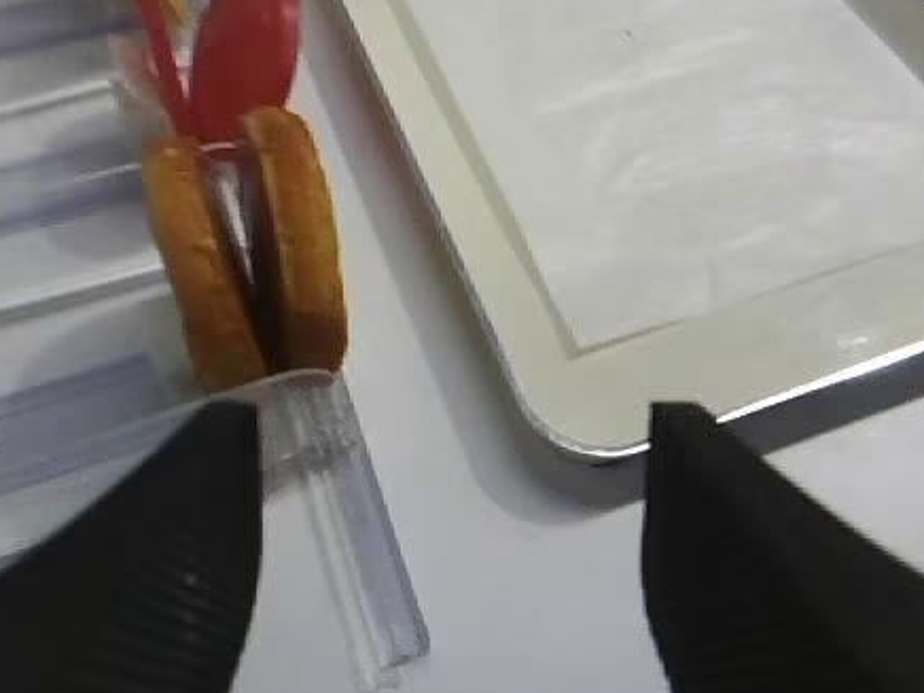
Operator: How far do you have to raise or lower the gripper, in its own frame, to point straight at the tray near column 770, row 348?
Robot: 11.2 cm down
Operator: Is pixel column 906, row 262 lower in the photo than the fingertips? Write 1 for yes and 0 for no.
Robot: 0
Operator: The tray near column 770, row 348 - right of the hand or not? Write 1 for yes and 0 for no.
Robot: 1
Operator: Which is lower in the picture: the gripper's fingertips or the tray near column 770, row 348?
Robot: the gripper's fingertips
